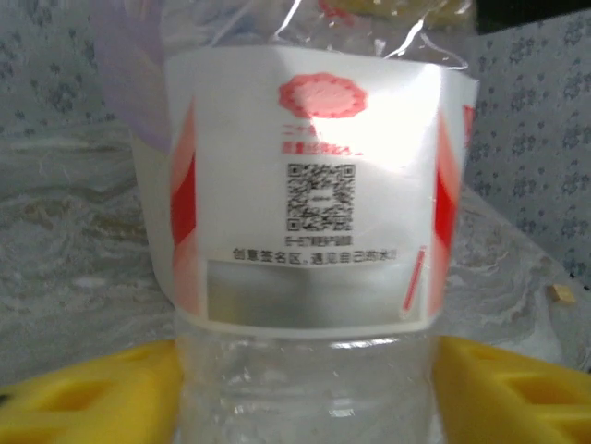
<question>If I drew a straight line from pixel 281,392 to pixel 20,149, how long would it be (cm)?</question>
<answer>58.4</answer>
<question>depth of pixel 340,254
Answer in cm.</question>
<answer>6.7</answer>
<question>Please estimate how far pixel 578,215 lies from pixel 283,203. Answer in cm.</question>
<answer>80.5</answer>
<question>I'd like the distance from the camera to pixel 438,374. Answer in cm.</question>
<answer>8.9</answer>
<question>So which is further, pixel 20,149 or pixel 578,215?</question>
<answer>pixel 578,215</answer>
<question>Taking depth into account, what's the distance between pixel 340,254 and pixel 44,86 (cm)?</question>
<answer>60.7</answer>
